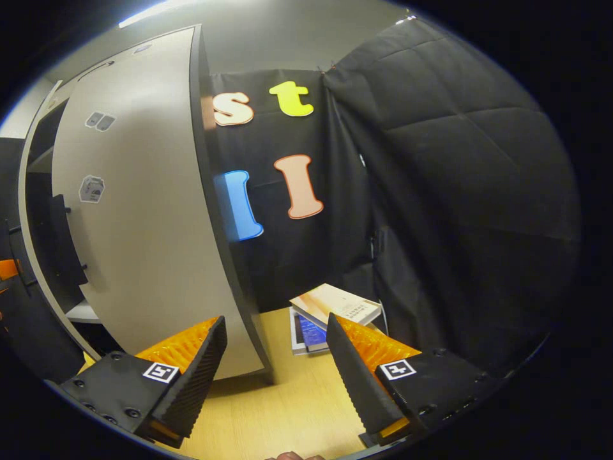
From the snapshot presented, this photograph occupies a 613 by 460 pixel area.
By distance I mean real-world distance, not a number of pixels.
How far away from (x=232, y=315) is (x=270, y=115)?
35.99 inches

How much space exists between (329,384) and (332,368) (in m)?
0.068

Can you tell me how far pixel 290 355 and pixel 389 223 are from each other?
2.479 ft

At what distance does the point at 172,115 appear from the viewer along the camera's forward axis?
0.204 m

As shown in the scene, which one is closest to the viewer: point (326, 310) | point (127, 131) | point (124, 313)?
point (127, 131)

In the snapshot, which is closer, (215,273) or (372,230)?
(215,273)

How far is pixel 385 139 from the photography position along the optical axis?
2.323 ft

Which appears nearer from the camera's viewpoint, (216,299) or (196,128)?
(196,128)

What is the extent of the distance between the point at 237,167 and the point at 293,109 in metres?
0.449

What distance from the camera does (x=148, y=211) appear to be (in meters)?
0.212

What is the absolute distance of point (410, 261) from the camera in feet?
2.767

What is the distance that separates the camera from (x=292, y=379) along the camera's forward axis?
1.383 feet

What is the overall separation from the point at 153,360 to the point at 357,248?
3.189 ft

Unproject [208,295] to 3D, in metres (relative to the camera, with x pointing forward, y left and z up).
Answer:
(0.267, 0.145, -0.113)

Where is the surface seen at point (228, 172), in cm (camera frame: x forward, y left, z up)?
(72.2, 29.5, 25.6)

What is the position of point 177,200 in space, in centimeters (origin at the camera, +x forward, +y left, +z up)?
(23.0, 17.0, 4.7)

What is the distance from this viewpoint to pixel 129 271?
21.0 cm

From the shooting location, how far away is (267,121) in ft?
2.596

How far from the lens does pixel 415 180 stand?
0.661 m

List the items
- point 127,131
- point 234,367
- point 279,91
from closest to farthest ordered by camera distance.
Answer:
point 127,131
point 234,367
point 279,91

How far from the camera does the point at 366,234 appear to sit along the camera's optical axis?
965 mm

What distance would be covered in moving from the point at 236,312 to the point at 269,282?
57.0 cm

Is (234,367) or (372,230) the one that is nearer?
(234,367)
